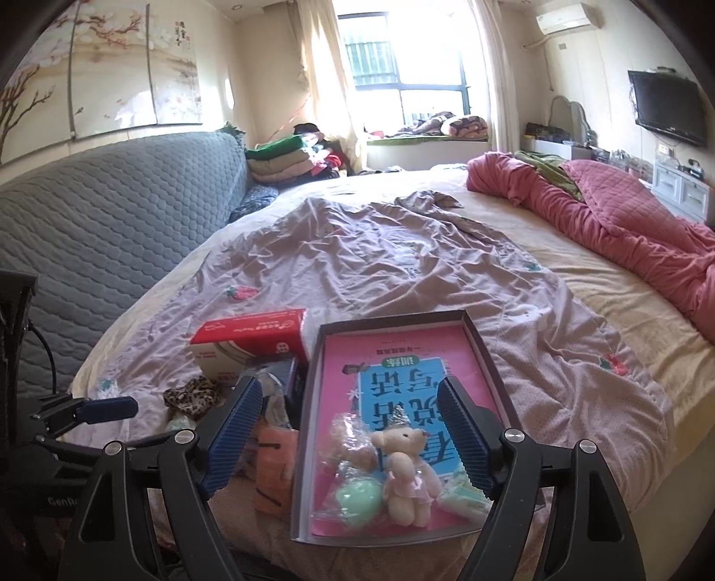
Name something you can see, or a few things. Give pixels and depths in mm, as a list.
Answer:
- green ball [360, 496]: 187 mm

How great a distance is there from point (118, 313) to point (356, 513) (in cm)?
83.0

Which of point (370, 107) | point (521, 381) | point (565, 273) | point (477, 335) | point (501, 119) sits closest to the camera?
point (521, 381)

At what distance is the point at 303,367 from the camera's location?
13.53 inches

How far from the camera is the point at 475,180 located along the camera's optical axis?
1039 mm

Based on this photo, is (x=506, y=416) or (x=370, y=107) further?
(x=370, y=107)

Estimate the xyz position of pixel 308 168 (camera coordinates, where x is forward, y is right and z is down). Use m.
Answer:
(1.769, -0.311, -0.972)

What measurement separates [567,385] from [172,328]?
720 millimetres

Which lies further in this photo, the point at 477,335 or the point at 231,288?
the point at 231,288

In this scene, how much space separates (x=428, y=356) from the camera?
367mm

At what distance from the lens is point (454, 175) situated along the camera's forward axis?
1423mm

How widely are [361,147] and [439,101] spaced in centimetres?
158.2

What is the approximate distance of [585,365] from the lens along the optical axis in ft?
0.87

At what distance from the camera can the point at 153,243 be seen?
2.624 feet

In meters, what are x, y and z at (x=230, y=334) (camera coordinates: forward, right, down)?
(0.352, -0.167, 0.040)

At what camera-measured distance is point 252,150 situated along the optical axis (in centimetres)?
169.5

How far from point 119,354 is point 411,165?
2.98 metres

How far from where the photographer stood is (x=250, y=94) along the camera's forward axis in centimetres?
213.7
